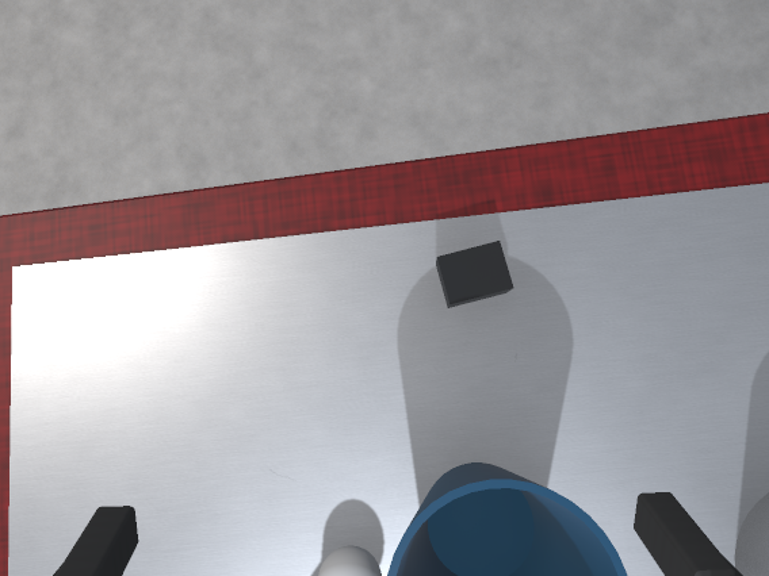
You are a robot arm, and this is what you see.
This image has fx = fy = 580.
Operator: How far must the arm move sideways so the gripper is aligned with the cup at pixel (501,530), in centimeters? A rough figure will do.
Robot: Approximately 7cm right.
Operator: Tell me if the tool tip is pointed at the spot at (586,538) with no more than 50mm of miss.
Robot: nope
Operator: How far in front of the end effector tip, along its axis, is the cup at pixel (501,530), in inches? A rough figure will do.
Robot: 6in ahead.
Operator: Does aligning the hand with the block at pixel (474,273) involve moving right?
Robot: yep
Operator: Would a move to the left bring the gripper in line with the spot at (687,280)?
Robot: nope
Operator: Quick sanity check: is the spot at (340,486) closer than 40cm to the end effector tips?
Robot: yep
